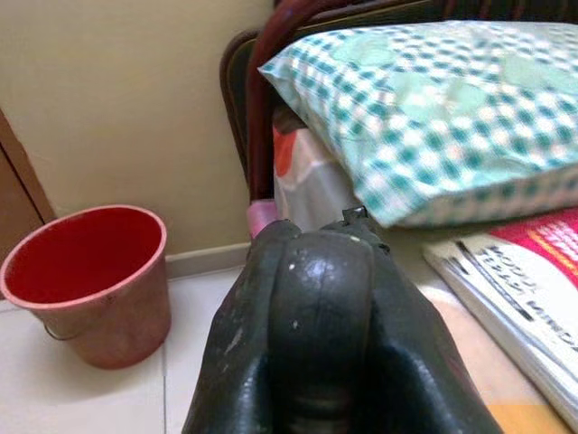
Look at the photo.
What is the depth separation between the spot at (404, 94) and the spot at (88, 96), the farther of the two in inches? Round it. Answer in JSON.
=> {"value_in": 13}
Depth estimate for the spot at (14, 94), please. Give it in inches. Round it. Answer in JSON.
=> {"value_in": 26}
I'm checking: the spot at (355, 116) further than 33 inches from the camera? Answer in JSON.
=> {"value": false}
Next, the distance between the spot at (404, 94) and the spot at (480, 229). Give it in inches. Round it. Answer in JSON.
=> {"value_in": 6}
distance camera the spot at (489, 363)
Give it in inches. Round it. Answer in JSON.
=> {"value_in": 11}
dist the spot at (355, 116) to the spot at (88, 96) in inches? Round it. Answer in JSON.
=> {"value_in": 22}
